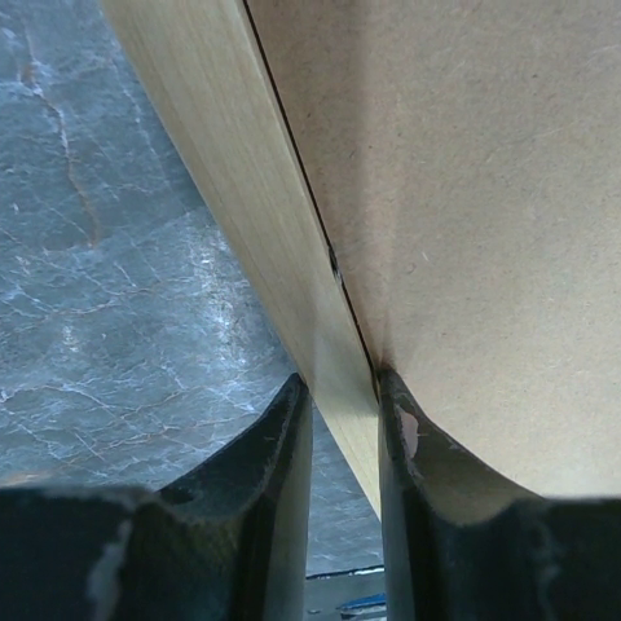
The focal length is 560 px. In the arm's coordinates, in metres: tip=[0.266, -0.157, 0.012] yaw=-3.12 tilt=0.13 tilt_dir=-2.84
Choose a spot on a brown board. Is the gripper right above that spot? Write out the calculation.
Brown board: pixel (599, 167)
Spot straight below the gripper: (343, 369)
Gap right in the picture ~ 0.050 m
Gap up in the picture ~ 0.062 m
Picture right, in the arm's axes = (cos(yaw), sin(yaw)) = (cos(-3.12), sin(-3.12)) = (-1.000, -0.022)
Picture up, in the arm's axes = (-sin(yaw), cos(yaw)) = (0.022, -1.000)
Move = gap right * picture right + gap up * picture up = 0.050 * (-1.000, -0.022) + 0.062 * (0.022, -1.000) = (-0.049, -0.063) m
Target = tip + move = (0.266, -0.157) + (-0.049, -0.063) = (0.217, -0.220) m
Distance to move = sqrt((-0.049)**2 + (-0.063)**2) = 0.080 m
Lined up (within 0.02 m)? 0.080 >= 0.02, so no
